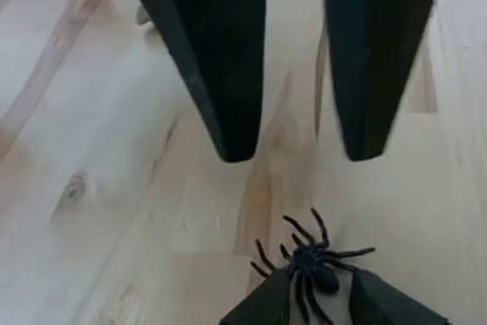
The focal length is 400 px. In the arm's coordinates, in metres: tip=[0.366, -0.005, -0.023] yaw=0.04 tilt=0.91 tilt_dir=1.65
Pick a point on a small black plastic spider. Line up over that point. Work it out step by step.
Small black plastic spider: at (311, 262)
Going straight down, the gripper lands at: (323, 290)
Offset right in the image ≈ -0.003 m
Offset up in the image ≈ 0.008 m
Image right, in the arm's axes = (cos(yaw), sin(yaw)) = (cos(0.04), sin(0.04)) = (0.999, 0.040)
Image up, in the arm's axes = (-sin(yaw), cos(yaw)) = (-0.040, 0.999)
Move = offset right · image right + offset up · image up = -0.003 · (0.999, 0.040) + 0.008 · (-0.040, 0.999) = (-0.003, 0.008) m
Goal = tip + move = (0.366, -0.005) + (-0.003, 0.008) = (0.363, 0.003) m
Distance to move = √((-0.003)² + 0.008²) = 0.009 m
Lined up before the move (within 0.02 m)? 0.009 < 0.02, so yes
